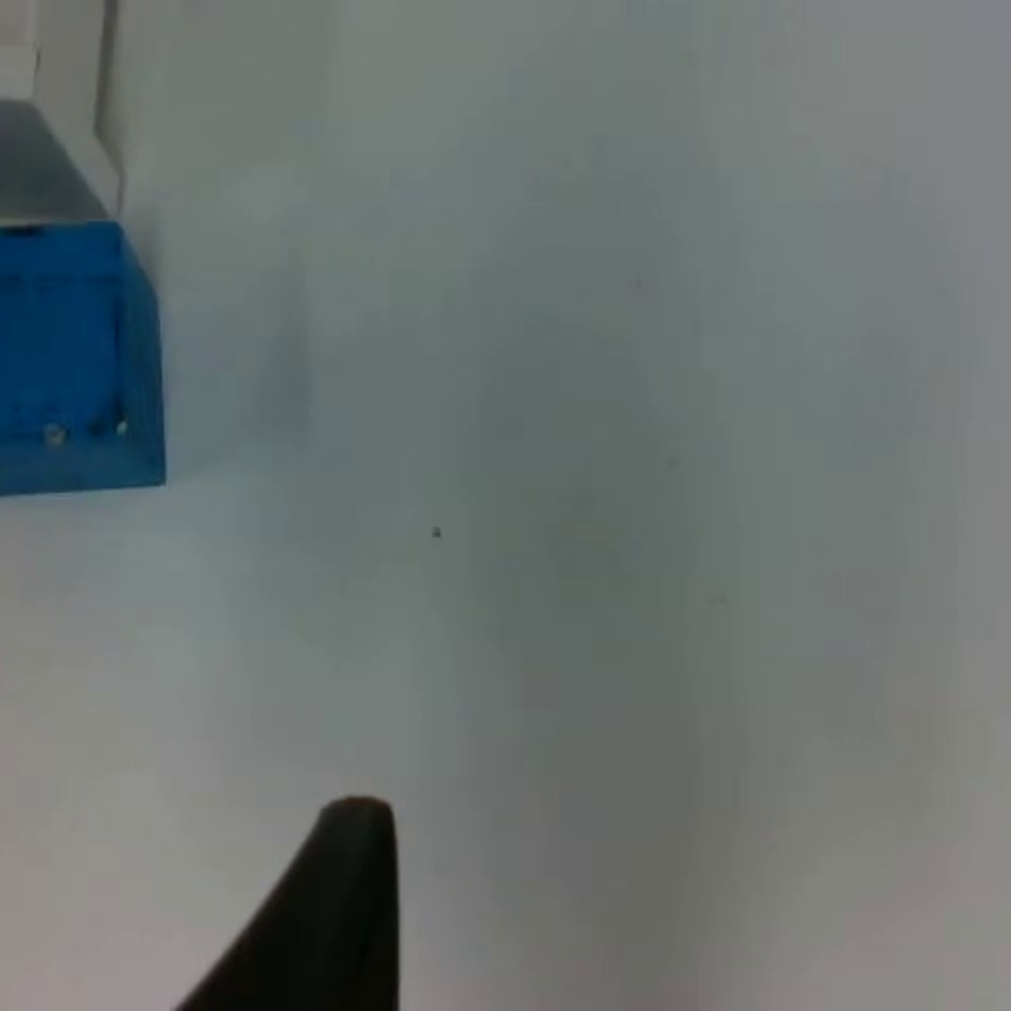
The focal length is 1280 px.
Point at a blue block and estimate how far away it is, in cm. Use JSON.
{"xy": [24, 348], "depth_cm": 28.0}
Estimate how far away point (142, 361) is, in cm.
30.3
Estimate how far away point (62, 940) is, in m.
0.305
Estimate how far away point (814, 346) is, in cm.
34.1
